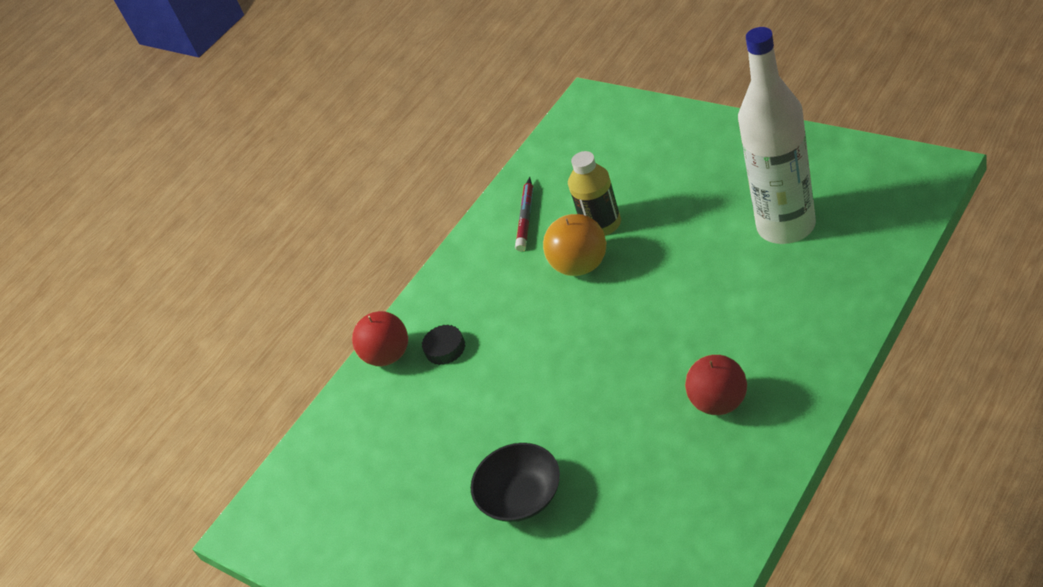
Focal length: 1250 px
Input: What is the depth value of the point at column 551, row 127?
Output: 1.88 meters.
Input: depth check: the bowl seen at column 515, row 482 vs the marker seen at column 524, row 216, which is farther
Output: The marker.
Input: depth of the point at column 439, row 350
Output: 1.60 meters.
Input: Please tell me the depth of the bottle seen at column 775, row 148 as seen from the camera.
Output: 1.48 meters.
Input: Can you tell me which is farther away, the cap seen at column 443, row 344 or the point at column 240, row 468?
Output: The point at column 240, row 468.
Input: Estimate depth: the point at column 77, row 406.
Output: 2.91 meters.
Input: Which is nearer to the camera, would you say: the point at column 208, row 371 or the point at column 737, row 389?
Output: The point at column 737, row 389.
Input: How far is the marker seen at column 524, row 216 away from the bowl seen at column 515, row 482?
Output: 0.44 meters.
